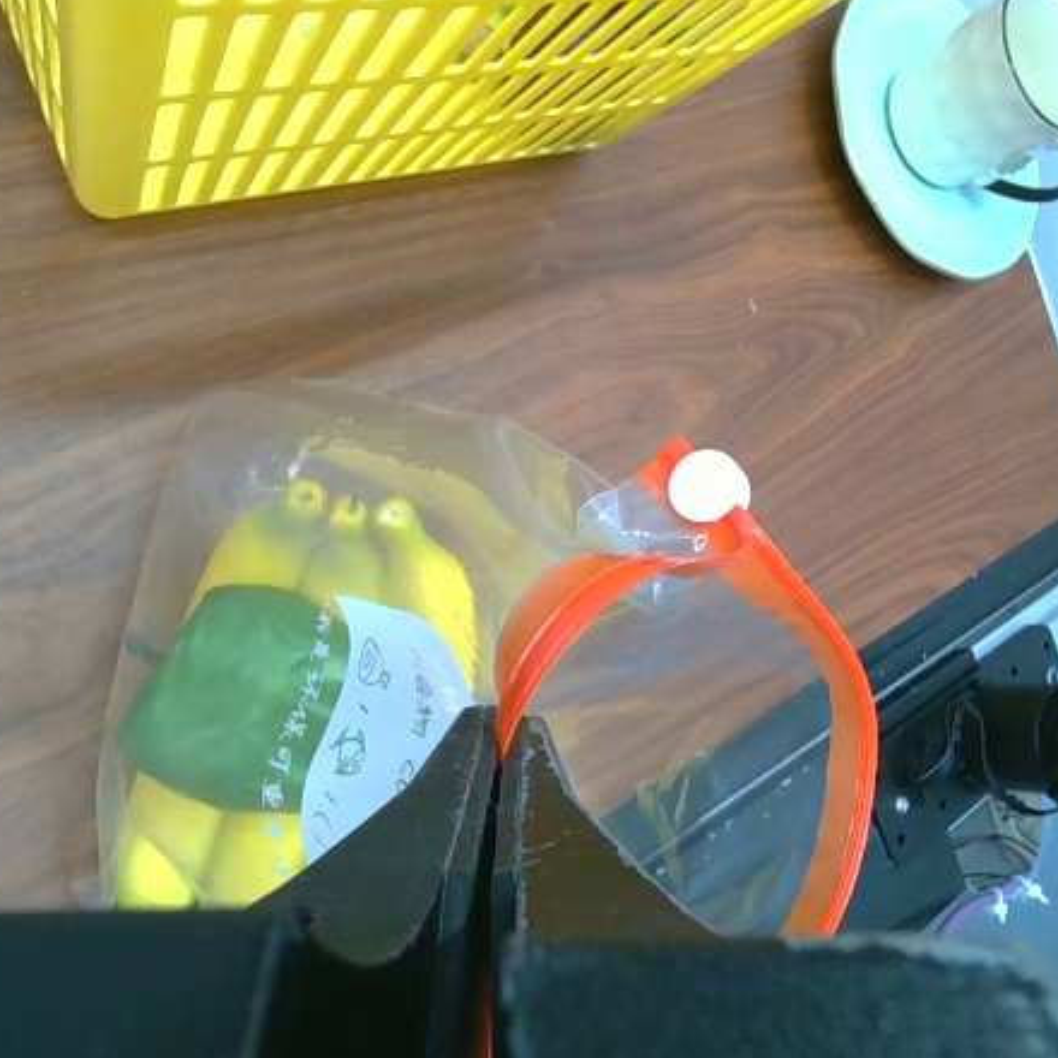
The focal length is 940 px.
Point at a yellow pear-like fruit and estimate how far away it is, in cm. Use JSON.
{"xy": [265, 549], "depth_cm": 34.1}
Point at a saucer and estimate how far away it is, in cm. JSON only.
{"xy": [965, 232], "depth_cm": 60.3}
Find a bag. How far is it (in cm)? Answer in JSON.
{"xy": [244, 710], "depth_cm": 29.5}
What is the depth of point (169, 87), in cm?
25.8
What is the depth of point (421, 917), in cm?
7.3
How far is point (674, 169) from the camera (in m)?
0.503
